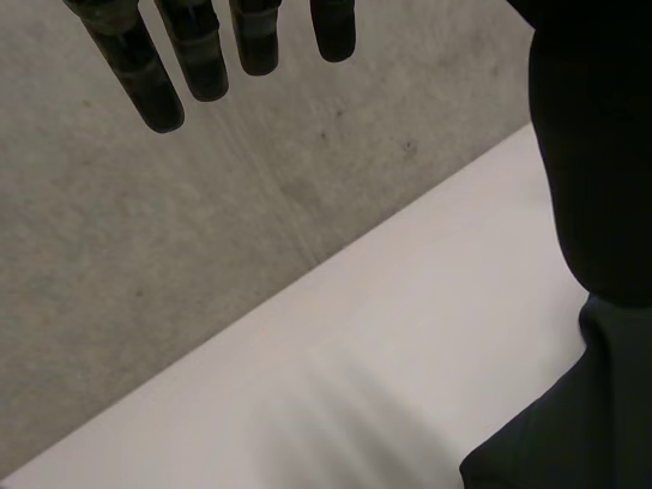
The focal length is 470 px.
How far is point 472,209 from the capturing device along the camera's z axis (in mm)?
569

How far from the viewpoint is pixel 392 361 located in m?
0.38

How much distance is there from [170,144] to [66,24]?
0.538ft

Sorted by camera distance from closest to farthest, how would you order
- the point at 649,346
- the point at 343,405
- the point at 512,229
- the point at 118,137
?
the point at 649,346, the point at 343,405, the point at 512,229, the point at 118,137

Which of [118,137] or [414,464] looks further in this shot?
[118,137]

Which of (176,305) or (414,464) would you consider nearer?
(414,464)

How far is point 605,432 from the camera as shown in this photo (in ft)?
0.77

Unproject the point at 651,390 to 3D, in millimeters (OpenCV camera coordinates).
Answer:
(172, 77, 241)

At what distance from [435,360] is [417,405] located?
0.04m

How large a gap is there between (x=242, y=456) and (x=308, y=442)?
61 millimetres

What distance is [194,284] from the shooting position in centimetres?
61.2

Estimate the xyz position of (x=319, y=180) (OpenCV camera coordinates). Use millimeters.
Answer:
(-9, -89, 653)

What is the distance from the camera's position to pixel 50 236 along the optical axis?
21.46 inches

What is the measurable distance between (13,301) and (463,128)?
2.114 feet

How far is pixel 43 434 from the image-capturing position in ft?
1.88

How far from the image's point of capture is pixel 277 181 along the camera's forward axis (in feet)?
2.07

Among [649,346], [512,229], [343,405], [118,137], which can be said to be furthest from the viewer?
[118,137]

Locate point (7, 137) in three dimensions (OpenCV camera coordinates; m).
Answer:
(-0.342, -0.116, 0.516)

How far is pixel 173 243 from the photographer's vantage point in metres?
0.59

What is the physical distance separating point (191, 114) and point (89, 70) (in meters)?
0.12

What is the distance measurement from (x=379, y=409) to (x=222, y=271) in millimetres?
341

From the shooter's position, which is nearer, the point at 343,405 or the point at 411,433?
the point at 411,433

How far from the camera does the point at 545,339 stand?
1.035ft
